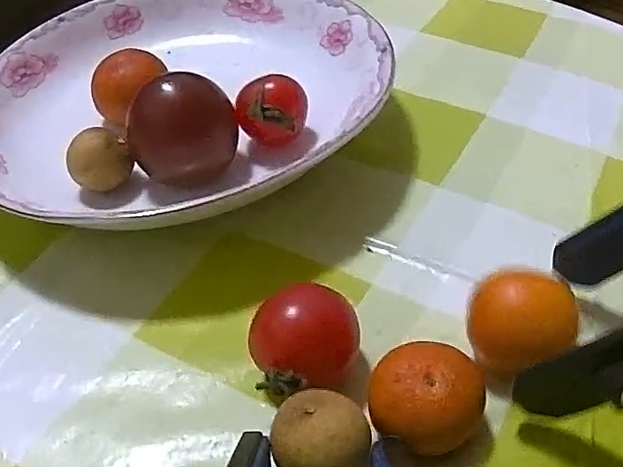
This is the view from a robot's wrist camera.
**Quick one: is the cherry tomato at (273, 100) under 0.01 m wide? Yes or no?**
No.

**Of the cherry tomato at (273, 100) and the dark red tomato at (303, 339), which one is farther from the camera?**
cherry tomato

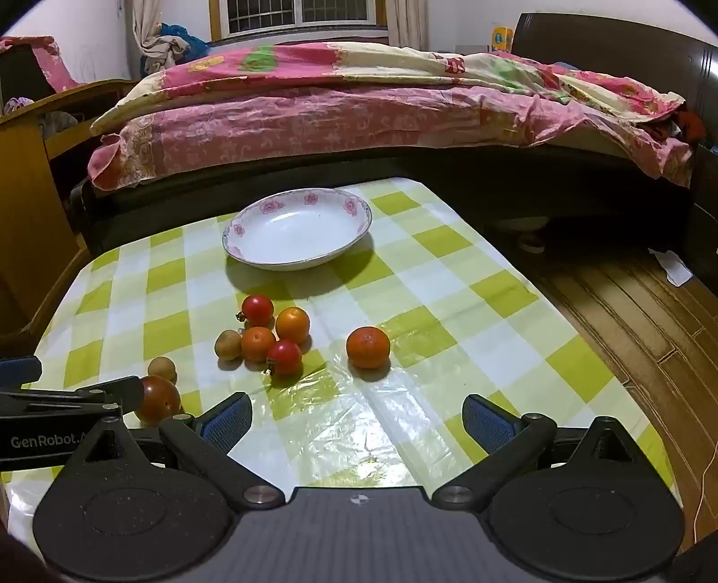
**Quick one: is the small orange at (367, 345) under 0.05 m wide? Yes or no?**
Yes.

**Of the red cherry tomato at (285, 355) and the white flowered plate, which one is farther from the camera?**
white flowered plate

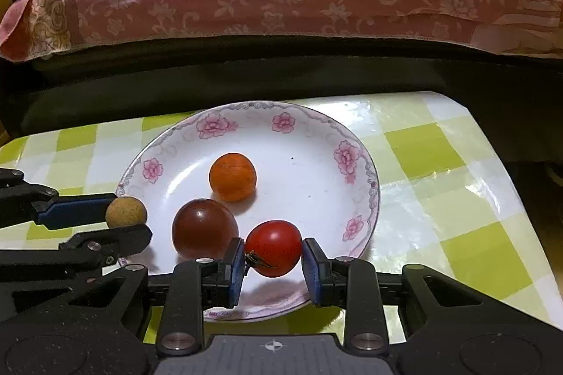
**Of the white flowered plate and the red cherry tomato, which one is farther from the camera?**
white flowered plate

